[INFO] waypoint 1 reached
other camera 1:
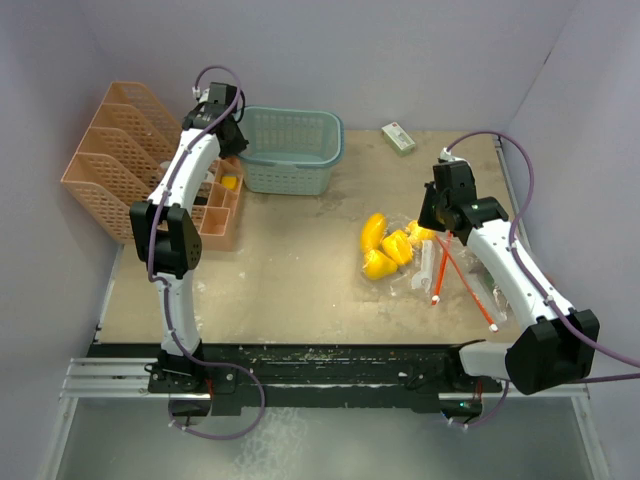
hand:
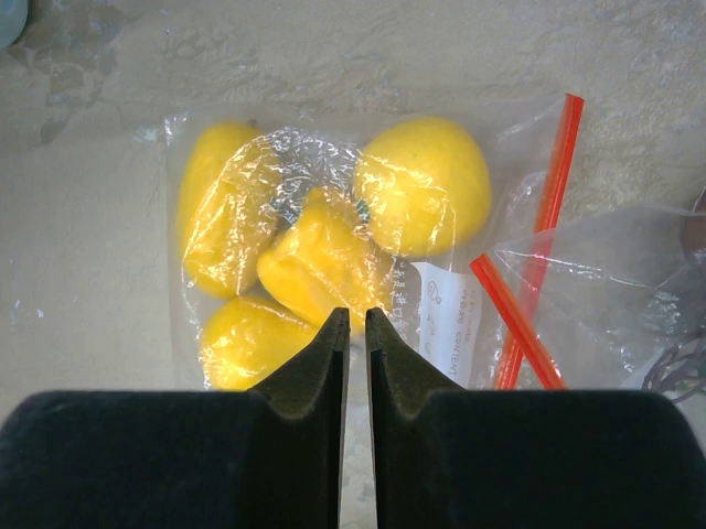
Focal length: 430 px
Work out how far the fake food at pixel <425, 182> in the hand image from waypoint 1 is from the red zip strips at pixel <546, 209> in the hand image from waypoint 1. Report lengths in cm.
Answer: 8.1 centimetres
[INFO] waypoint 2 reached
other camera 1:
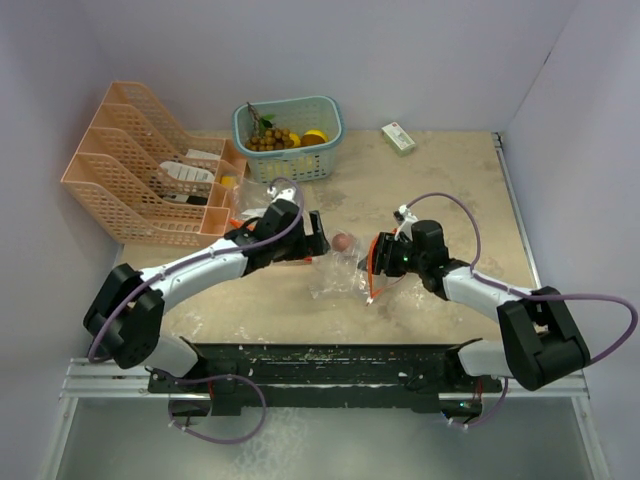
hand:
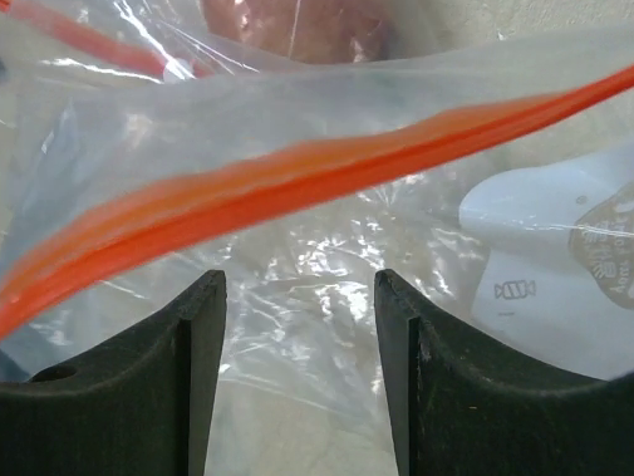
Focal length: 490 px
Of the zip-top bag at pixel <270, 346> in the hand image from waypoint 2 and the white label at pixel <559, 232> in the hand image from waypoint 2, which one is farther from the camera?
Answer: the zip-top bag
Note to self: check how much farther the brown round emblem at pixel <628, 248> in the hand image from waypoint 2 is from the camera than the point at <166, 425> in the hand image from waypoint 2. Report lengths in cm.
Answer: 5.9 centimetres
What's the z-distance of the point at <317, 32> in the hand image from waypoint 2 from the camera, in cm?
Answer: 18.4 centimetres
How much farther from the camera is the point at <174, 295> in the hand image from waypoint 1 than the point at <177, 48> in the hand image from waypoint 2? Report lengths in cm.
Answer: 9.6 centimetres
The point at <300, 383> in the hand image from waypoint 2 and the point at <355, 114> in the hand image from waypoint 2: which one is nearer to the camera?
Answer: the point at <355, 114> in the hand image from waypoint 2
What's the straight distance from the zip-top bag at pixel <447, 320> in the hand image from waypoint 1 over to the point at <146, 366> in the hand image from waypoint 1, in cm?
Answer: 26.5 centimetres
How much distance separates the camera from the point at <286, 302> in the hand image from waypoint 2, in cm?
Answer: 22.6 centimetres
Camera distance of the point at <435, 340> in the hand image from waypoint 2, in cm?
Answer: 9.1 centimetres
